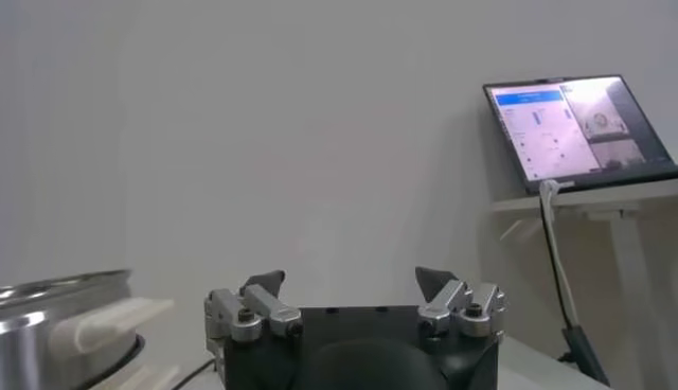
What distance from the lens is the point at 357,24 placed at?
28.54 inches

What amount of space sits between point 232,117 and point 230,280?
312 mm

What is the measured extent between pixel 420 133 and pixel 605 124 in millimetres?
388

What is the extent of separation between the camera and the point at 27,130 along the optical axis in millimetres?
622

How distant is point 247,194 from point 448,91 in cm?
47.1

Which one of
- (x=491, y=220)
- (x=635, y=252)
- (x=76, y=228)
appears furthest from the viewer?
(x=491, y=220)

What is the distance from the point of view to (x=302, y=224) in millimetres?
682

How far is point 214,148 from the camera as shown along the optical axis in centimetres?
67.1

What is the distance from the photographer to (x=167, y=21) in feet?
2.194

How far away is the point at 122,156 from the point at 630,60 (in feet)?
3.756

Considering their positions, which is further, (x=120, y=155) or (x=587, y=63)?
(x=587, y=63)

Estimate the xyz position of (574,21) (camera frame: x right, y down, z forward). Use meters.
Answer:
(0.548, -0.420, 0.809)

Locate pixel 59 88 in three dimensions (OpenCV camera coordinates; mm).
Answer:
(-517, -207, 634)

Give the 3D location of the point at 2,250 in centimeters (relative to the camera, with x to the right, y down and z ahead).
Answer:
(-59.4, 8.7, 60.7)

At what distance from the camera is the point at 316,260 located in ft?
2.236

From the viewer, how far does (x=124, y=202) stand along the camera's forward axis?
0.643 meters

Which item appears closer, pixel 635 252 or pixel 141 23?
pixel 635 252

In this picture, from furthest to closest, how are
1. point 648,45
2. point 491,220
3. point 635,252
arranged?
point 648,45 → point 491,220 → point 635,252

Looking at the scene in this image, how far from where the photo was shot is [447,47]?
2.463 feet

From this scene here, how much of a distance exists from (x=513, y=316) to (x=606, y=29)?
0.711 metres

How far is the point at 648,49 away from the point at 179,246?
45.54 inches

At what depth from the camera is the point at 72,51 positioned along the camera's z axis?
25.19 inches
